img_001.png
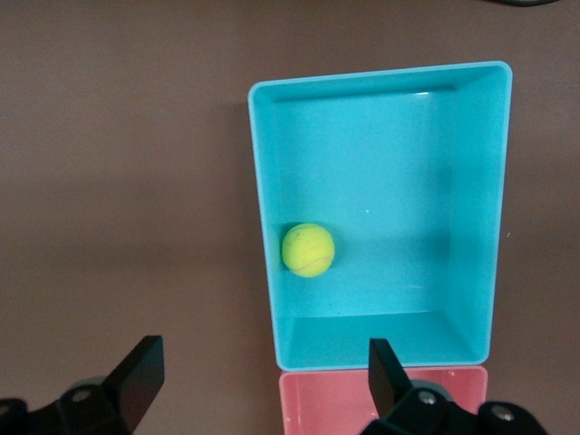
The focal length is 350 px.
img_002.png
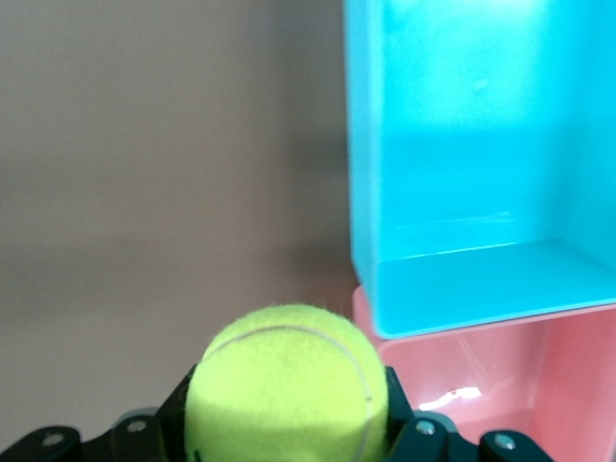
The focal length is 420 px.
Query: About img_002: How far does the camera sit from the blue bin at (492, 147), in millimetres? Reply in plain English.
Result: Looks like 355 millimeters.
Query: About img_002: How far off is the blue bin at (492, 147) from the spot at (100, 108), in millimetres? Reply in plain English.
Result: Just about 312 millimeters.
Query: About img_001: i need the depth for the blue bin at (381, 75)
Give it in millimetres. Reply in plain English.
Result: About 319 millimeters.
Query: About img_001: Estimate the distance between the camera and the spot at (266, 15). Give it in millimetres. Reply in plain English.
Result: Close to 400 millimeters.
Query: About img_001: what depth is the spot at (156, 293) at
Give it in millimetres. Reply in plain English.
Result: The spot at (156, 293) sits about 503 millimeters away.
